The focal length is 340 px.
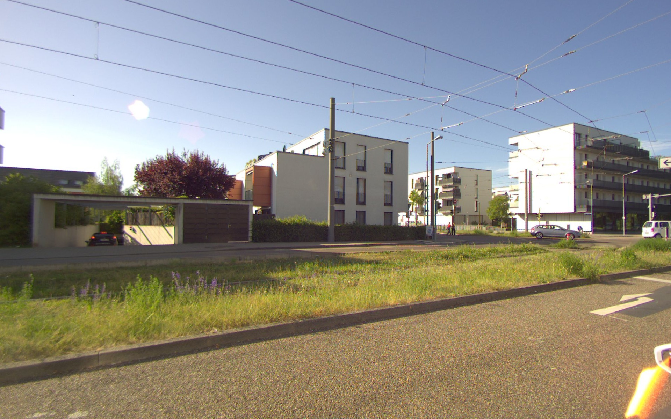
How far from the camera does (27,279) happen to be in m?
7.99

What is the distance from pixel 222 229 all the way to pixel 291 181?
798 cm

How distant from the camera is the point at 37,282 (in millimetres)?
7365

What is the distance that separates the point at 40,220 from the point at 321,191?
59.2 ft

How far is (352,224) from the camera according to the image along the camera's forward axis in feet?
85.0

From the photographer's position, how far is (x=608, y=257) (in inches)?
444

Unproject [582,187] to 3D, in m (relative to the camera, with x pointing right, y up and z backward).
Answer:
(38.73, 3.72, -54.46)

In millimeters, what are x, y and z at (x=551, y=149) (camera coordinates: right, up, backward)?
(34362, 9696, -55464)

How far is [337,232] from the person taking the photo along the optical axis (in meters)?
25.4

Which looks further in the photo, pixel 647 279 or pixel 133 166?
pixel 133 166

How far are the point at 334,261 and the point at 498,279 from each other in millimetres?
5299

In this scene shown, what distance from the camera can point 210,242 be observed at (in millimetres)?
19303

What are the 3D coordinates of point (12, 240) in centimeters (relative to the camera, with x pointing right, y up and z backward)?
(-1671, -138, -1763)

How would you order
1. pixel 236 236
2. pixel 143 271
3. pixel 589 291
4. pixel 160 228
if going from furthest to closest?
pixel 160 228 > pixel 236 236 > pixel 143 271 > pixel 589 291

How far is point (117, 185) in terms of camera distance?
50.6 metres

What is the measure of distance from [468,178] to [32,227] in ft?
247

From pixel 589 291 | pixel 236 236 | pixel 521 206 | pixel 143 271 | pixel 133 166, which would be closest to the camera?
pixel 589 291

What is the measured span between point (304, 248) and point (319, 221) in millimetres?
8008

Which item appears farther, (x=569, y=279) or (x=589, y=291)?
(x=569, y=279)

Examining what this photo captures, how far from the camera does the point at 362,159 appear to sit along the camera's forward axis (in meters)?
31.4

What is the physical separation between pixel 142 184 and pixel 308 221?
55.4 ft

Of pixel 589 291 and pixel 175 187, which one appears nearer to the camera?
pixel 589 291

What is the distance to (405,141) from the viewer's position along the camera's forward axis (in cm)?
3411
